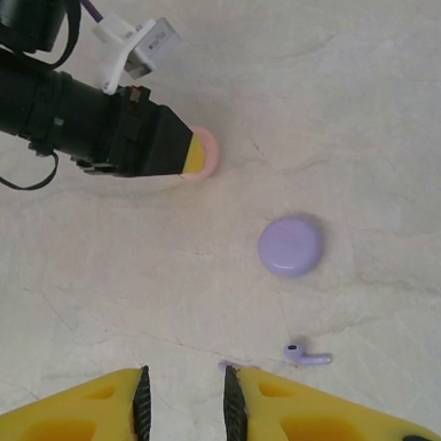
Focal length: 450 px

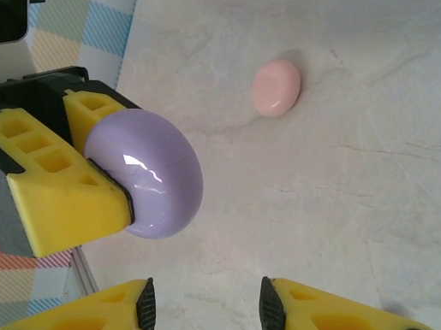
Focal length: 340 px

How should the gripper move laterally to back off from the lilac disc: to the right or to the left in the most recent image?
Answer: Right
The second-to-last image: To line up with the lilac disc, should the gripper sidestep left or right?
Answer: Right
